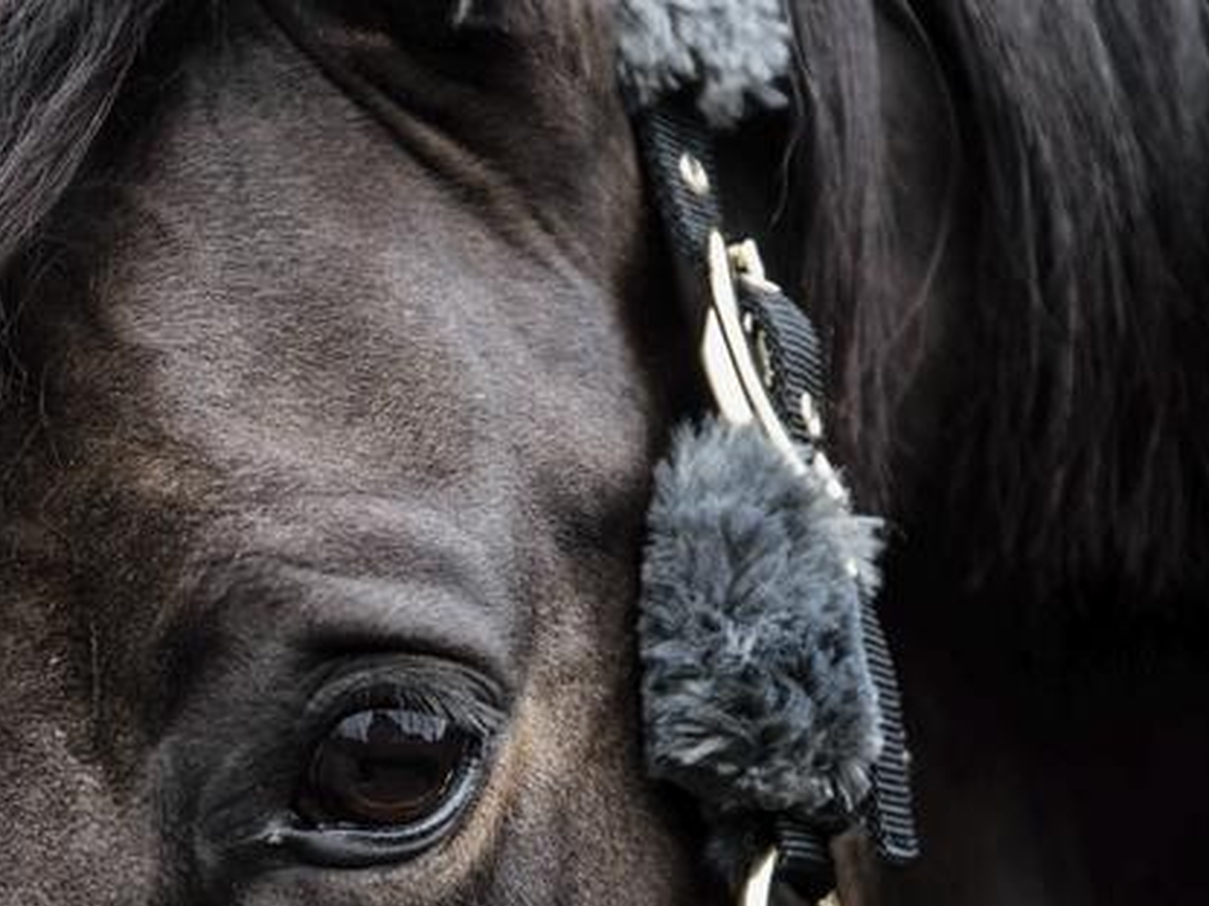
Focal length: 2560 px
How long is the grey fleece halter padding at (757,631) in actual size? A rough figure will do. Roughly 9 cm.
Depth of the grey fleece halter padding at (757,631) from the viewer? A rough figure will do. Roughly 58 cm.
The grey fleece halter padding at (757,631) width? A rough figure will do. Roughly 5 cm.
